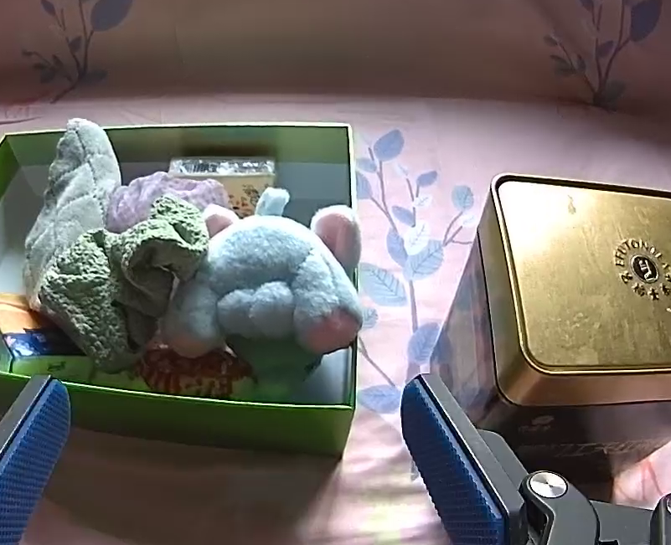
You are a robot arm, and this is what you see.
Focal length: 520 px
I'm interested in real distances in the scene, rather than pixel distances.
The distance separating the spot at (363, 97) and the spot at (30, 201) is roughly 32.9 cm.
Out of the spot at (498, 305) and the spot at (221, 172), closest to the camera is the spot at (498, 305).
The spot at (363, 97) sits 49.3 cm from the camera.
The distance from the camera to the spot at (263, 144) is 35.5 cm.
The z-distance from the camera to the spot at (208, 455) is 27.5 cm.
The camera sees the spot at (30, 201) at a depth of 38.1 cm.
The camera sees the spot at (642, 249) at a depth of 19.0 cm.
A string stretched from the spot at (498, 305) to the spot at (642, 249) would measure 7.0 cm.
